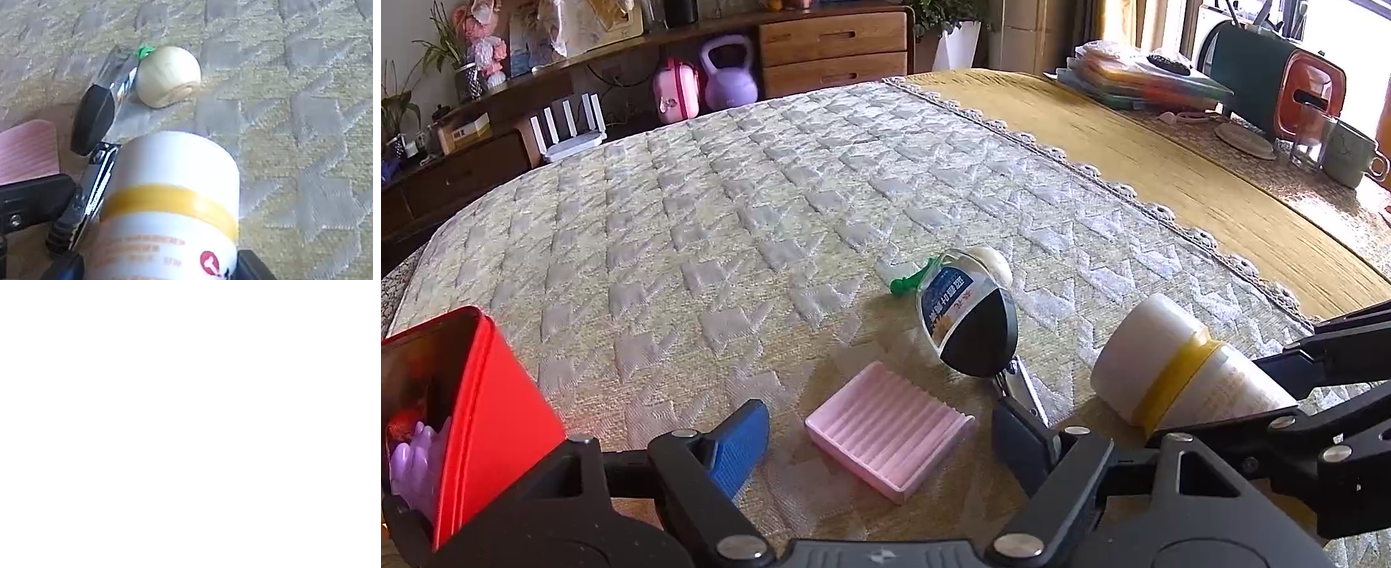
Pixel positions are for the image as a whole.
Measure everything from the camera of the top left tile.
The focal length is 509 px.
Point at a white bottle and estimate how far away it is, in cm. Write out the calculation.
Pixel: (164, 238)
Edge pixels: (83, 264), (232, 273)
Apparent span = sqrt((232 - 83)^2 + (273 - 264)^2) = 149 px
Real span: about 3.8 cm
Depth = focal length * real span / apparent span = 509 * 3.8 / 149 = 13.0 cm
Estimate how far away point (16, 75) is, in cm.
30.0
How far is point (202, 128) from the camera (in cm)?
22.3
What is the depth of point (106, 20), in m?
0.313
